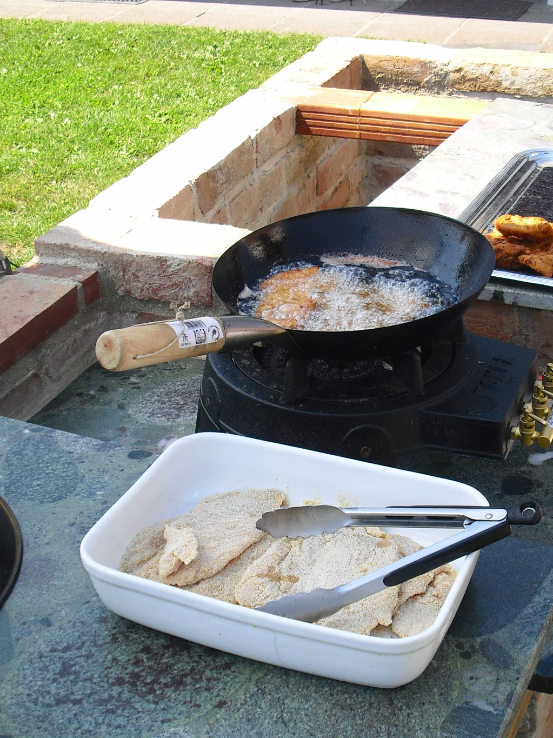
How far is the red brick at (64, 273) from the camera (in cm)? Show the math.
Edge pixels: (33, 263), (99, 298)
Physical span ≈ 20.7 cm
Span in pixels = √((99 - 33)² + (298 - 263)²) = 75 px
Focal length ≈ 850 px
Depth = focal length · physical span / span in pixels = 850 · 20.7 / 75 = 234.6 cm
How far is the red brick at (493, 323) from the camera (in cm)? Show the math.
Edge pixels: (463, 316), (516, 327)
Physical span ≈ 13.6 cm
Span in pixels = √((516 - 463)² + (327 - 316)²) = 54 px
Depth = focal length · physical span / span in pixels = 850 · 13.6 / 54 = 214.1 cm
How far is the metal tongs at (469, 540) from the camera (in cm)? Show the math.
Edge pixels: (256, 524), (541, 517)
Physical span ≈ 38.7 cm
Span in pixels = √((541 - 256)² + (524 - 517)²) = 285 px
Depth = focal length · physical span / span in pixels = 850 · 38.7 / 285 = 115.4 cm
